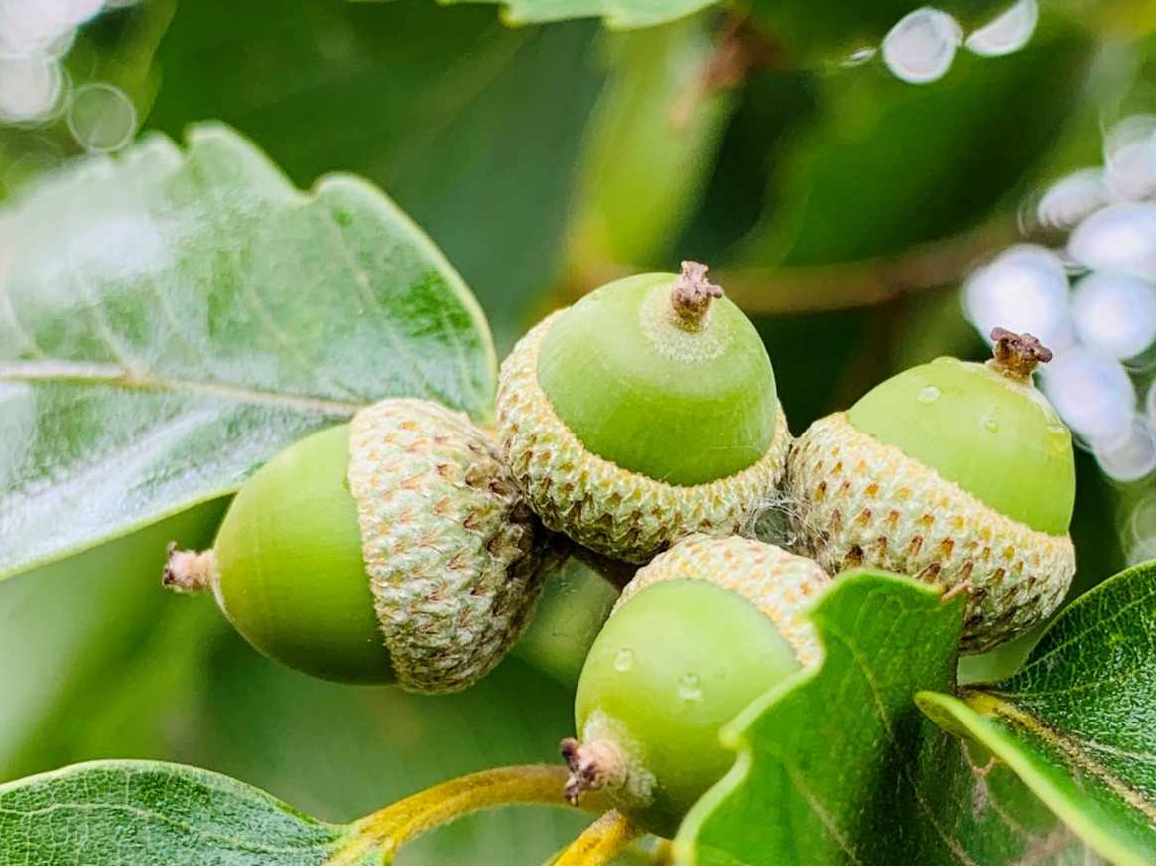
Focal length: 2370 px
how long the acorn cap seen at x=921, y=531 in real life
1.6 cm.
real length of the cluster of acorn?
A. 13.0 cm
B. 3.0 cm
C. 4.9 cm
D. 7.9 cm
C
Could you estimate how far the cluster of acorn is from the camera?
A. 28.5 cm
B. 19.0 cm
C. 12.6 cm
C
